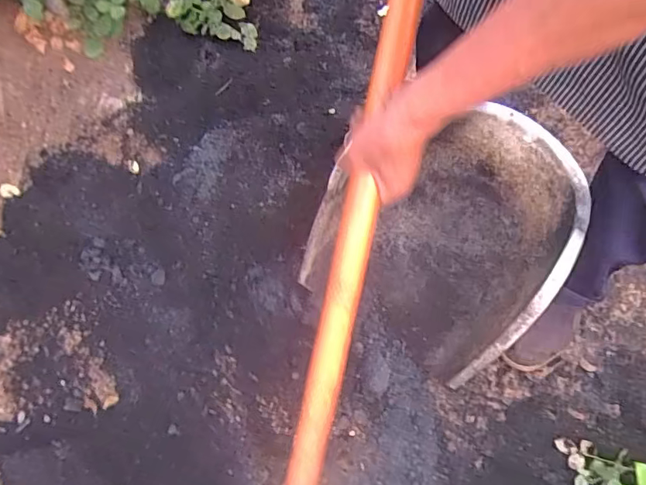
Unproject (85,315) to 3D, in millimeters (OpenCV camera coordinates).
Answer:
(-392, 121, 826)

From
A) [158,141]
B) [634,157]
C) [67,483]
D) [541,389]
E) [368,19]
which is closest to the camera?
[634,157]

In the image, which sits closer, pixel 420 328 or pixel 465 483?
pixel 465 483

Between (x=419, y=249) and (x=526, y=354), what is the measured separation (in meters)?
0.248

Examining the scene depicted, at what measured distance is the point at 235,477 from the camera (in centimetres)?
75.8

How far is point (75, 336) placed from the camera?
2.641 feet

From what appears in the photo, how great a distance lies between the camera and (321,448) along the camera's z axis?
1.680ft

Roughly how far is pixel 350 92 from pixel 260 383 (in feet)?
1.989

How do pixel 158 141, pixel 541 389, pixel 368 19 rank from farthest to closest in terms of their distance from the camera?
pixel 368 19 > pixel 158 141 > pixel 541 389

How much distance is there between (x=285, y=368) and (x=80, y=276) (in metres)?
0.384

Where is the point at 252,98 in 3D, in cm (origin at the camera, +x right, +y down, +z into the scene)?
(-13.1, -26.9, 93.7)

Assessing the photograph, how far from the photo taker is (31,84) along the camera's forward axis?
34.84 inches

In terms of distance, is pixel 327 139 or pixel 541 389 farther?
pixel 327 139

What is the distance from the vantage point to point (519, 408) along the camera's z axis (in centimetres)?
80.7

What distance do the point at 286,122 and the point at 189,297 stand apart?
1.229 feet

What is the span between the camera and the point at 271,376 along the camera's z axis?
0.794 metres

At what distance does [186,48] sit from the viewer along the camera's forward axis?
0.983 meters

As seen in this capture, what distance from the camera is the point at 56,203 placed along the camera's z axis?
85.5cm

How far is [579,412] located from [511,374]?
0.114 m

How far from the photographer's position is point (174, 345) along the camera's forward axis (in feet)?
2.726

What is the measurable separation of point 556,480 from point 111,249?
0.801 m

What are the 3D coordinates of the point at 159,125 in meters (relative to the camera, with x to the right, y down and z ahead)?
(-0.304, -0.217, 0.929)

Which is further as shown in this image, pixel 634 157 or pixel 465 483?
pixel 465 483
